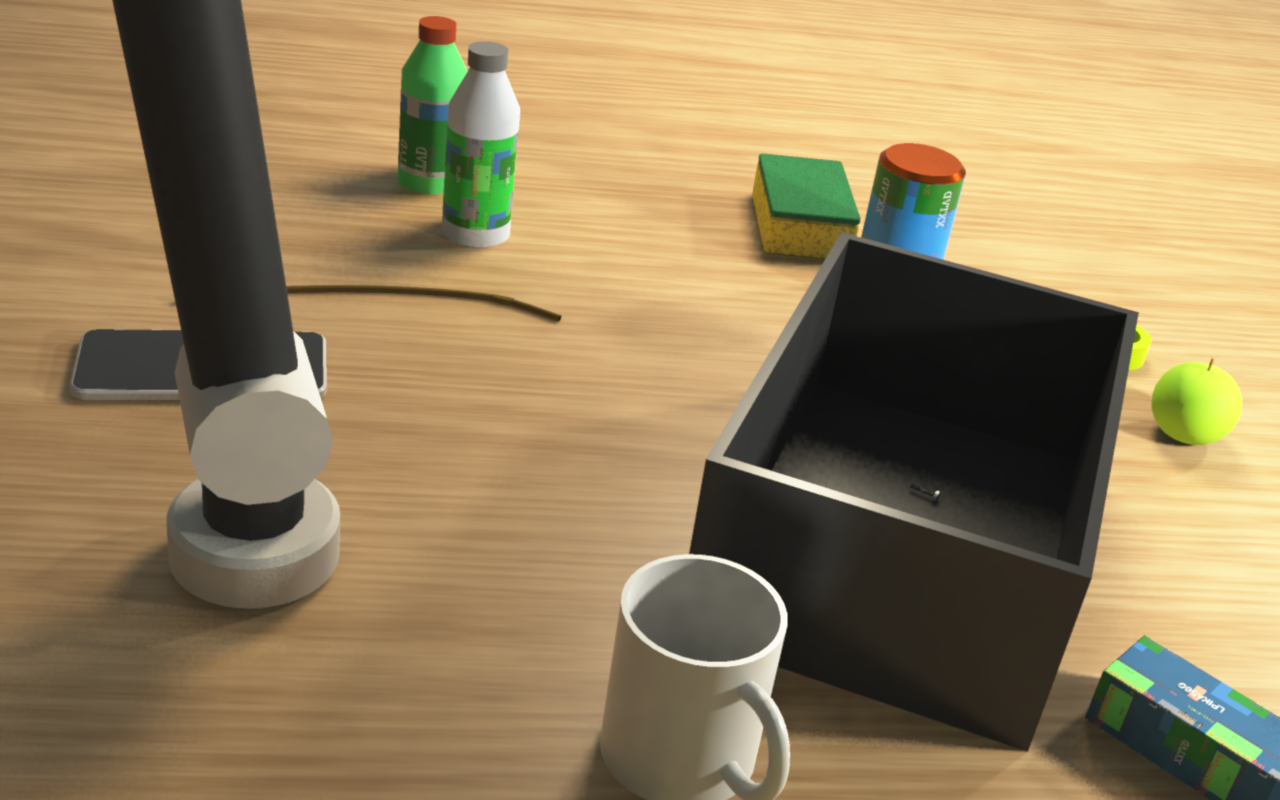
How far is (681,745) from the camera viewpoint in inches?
28.59

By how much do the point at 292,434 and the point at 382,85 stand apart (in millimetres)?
745

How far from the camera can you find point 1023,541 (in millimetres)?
963

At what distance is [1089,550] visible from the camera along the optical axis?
765 millimetres

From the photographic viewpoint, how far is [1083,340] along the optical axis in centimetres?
100.4

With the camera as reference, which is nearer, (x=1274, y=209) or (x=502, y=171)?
(x=502, y=171)

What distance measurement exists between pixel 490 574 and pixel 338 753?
15.9 cm

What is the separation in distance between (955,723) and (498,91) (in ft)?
1.936

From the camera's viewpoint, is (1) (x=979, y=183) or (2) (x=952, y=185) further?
(1) (x=979, y=183)

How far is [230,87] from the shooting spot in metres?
0.685

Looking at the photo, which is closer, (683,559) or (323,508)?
(683,559)

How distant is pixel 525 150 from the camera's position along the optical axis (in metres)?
1.368

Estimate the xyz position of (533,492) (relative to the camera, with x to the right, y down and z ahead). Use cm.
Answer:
(-6.6, 5.7, 94.8)

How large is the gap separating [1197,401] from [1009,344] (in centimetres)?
14.6

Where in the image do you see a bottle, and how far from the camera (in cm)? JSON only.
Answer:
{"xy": [481, 151], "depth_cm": 116.1}

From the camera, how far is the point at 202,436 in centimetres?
76.3

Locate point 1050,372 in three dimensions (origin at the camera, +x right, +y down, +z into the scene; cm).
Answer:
(27.5, -1.8, 102.3)

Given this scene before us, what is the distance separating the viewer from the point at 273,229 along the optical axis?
2.437 feet
